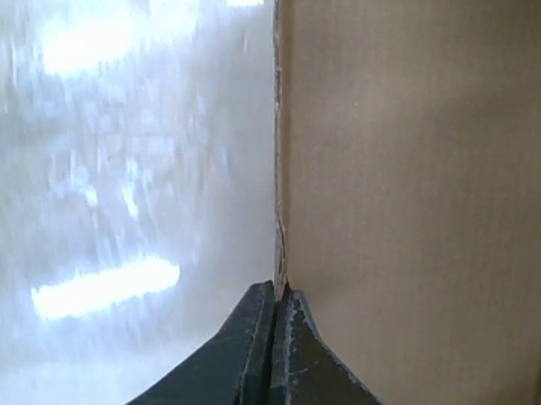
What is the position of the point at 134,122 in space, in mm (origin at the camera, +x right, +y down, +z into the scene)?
(-38, -23, 169)

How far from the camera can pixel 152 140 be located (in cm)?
17.1

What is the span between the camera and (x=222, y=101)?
169 mm

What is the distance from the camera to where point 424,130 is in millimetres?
170

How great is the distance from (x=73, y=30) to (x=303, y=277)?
0.10 meters

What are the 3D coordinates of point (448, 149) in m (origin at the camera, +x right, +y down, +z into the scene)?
(0.053, -0.016, 0.173)

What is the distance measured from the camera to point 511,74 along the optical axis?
0.17 metres

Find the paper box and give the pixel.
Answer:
(436, 184)

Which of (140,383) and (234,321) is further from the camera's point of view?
(140,383)

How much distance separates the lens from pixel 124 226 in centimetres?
17.7

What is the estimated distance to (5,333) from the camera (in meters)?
0.18

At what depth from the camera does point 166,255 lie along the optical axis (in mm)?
180

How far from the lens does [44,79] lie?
0.17 metres

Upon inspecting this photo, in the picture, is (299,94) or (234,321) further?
(299,94)

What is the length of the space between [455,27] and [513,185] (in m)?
0.05

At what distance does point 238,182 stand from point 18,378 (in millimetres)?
94

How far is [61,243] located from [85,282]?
0.046ft
